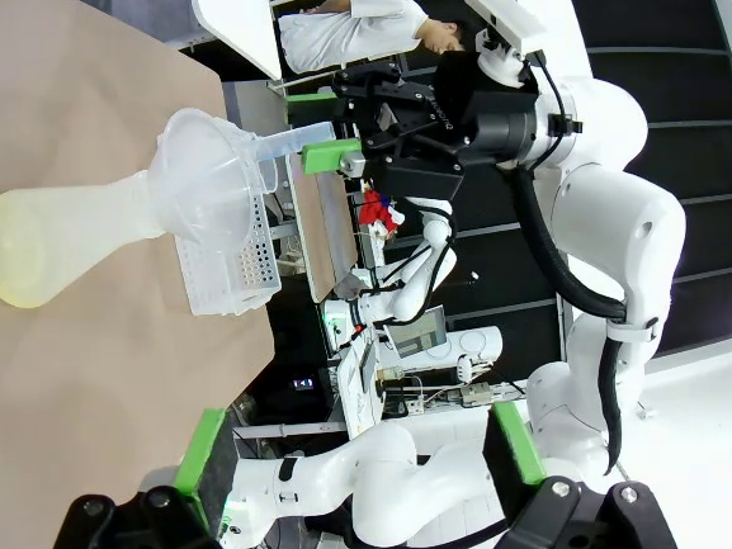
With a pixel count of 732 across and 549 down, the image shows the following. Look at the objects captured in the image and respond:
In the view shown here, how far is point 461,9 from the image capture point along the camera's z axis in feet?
14.928

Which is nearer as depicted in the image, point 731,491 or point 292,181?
point 292,181

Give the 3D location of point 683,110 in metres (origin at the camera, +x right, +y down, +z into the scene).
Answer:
(3.277, -1.726, 3.729)

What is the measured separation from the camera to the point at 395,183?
0.309 m

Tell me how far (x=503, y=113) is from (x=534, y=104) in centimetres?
2.8

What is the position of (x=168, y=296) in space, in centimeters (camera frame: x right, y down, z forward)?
(-26.4, 2.7, 57.2)

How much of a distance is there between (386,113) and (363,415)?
6.485ft

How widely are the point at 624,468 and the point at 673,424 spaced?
30.71 inches

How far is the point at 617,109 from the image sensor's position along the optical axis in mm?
371

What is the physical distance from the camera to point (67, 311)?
0.378 m

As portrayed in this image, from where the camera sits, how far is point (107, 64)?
47.8 centimetres

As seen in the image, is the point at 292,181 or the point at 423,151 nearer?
the point at 423,151

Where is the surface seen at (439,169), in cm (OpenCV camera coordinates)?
(5.1, -7.4, 31.2)

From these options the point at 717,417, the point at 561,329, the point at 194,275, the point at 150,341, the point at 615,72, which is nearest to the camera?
the point at 150,341

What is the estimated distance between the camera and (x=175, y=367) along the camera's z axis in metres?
0.554

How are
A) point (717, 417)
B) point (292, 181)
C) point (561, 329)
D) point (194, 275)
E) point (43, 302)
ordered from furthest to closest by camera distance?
point (561, 329) → point (717, 417) → point (292, 181) → point (194, 275) → point (43, 302)

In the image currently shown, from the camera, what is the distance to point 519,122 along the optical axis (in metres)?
0.325

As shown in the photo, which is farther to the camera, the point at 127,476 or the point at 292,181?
the point at 292,181

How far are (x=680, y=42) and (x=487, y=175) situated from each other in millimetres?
2700

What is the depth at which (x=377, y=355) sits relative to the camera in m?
2.699

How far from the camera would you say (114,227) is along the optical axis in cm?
28.3

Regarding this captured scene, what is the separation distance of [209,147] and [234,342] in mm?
510

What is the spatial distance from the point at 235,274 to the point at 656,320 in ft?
2.096
